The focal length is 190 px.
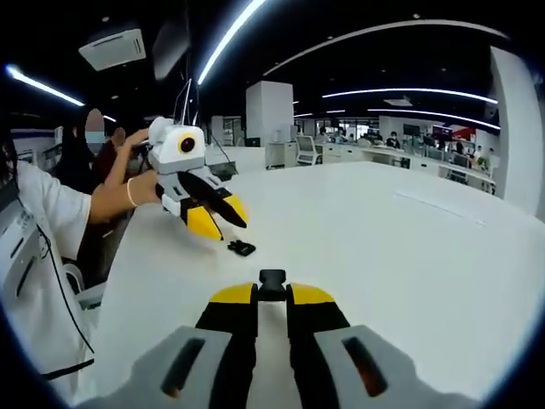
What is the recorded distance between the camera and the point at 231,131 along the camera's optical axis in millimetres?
5270

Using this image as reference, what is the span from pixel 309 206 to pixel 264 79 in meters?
5.49

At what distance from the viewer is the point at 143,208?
371mm

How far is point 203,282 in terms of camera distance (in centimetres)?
16.5

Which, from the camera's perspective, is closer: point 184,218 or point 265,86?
point 184,218

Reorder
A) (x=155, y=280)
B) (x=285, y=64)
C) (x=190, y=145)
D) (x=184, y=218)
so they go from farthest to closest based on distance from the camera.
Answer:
1. (x=285, y=64)
2. (x=190, y=145)
3. (x=184, y=218)
4. (x=155, y=280)

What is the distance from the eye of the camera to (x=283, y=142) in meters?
4.38

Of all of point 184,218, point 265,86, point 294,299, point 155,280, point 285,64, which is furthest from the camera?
point 265,86

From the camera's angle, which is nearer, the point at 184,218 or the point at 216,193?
the point at 184,218

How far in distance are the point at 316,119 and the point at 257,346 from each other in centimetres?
598.4

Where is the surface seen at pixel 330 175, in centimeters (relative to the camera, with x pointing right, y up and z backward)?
(20.1, 10.2, -61.5)

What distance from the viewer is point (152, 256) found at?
7.84 inches

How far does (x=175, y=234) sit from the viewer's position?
0.840ft

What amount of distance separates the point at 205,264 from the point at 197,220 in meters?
0.05

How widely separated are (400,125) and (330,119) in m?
2.40

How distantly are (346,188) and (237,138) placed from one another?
5.47 m

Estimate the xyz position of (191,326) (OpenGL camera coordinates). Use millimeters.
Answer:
(-64, -97, -113)

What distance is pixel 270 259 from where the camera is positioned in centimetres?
20.2

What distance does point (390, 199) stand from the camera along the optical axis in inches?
14.46

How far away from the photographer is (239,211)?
240 mm

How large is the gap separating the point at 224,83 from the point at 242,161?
4.07 metres

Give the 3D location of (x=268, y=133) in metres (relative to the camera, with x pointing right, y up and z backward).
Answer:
(-0.100, 1.949, -4.842)
